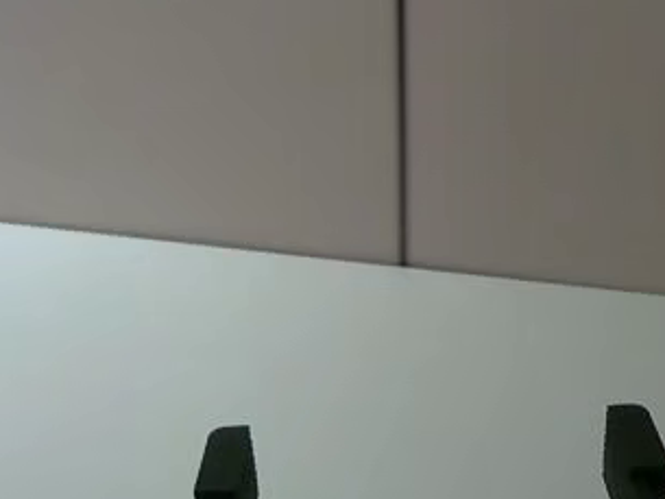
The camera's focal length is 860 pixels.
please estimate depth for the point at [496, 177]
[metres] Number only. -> 0.452
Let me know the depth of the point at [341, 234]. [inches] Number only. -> 20.1
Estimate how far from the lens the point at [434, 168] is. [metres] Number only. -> 0.459
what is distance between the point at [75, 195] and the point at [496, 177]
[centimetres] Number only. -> 26.1
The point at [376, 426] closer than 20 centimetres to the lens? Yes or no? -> no
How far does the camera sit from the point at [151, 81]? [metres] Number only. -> 0.463
